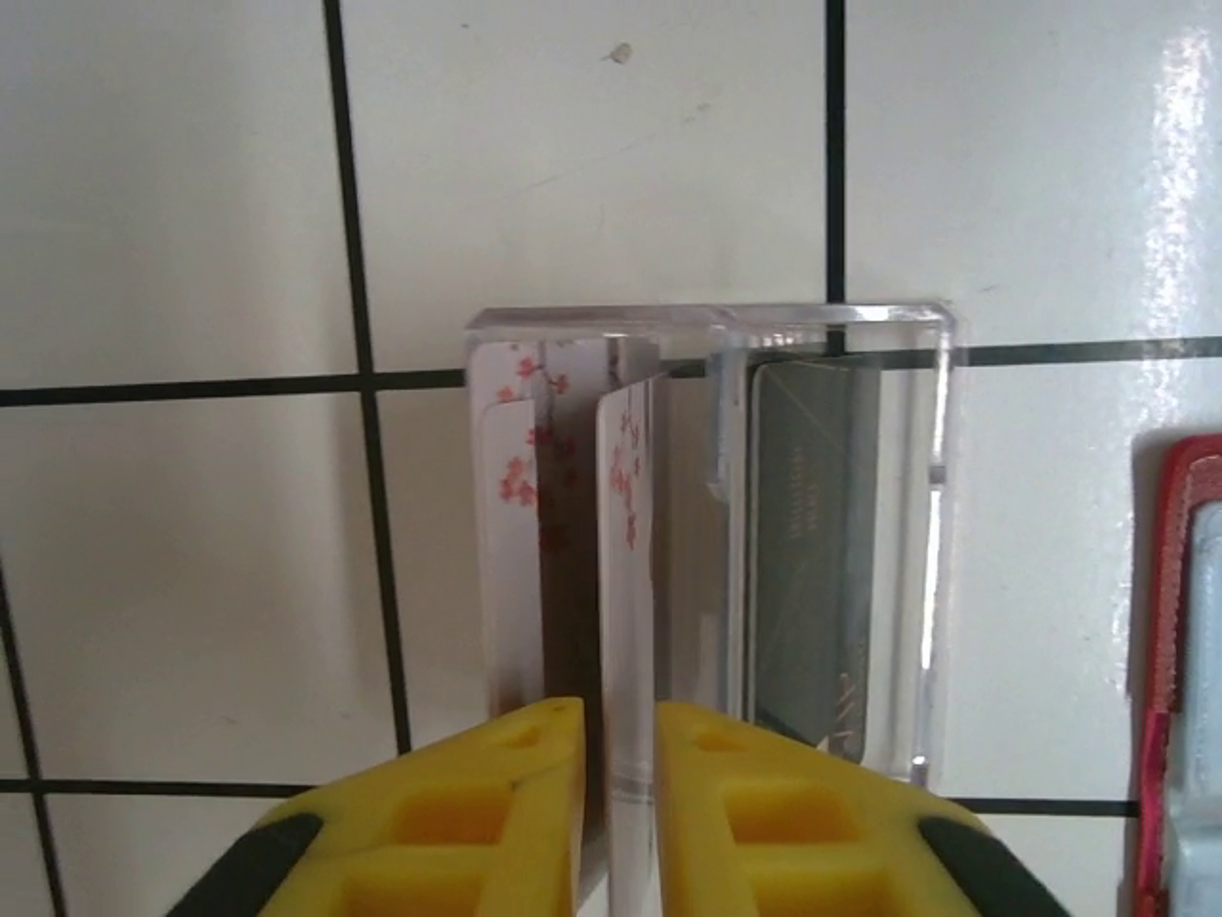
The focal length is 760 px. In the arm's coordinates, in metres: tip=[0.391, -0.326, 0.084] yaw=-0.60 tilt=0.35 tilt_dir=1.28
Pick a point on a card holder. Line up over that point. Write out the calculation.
Card holder: pixel (760, 616)
Spot straight below the gripper: (652, 575)
Gap right in the picture ≈ 0.019 m
Gap up in the picture ≈ 0.009 m (measured in the arm's xy plane; from this camera angle, the point appears below the landing spot)
Picture right, in the arm's axes = (cos(yaw), sin(yaw)) = (cos(-0.60), sin(-0.60)) = (0.825, -0.565)
Picture up, in the arm's axes = (-sin(yaw), cos(yaw)) = (0.565, 0.825)
Move = gap right * picture right + gap up * picture up = 0.019 * (0.825, -0.565) + 0.009 * (0.565, 0.825) = (0.021, -0.003) m
New position = tip + move = (0.391, -0.326) + (0.021, -0.003) = (0.412, -0.329) m
Length of the move = sqrt(0.021^2 + (-0.003)^2) = 0.021 m
Already lined up (within 0.02 m)? 0.021 >= 0.02, so no
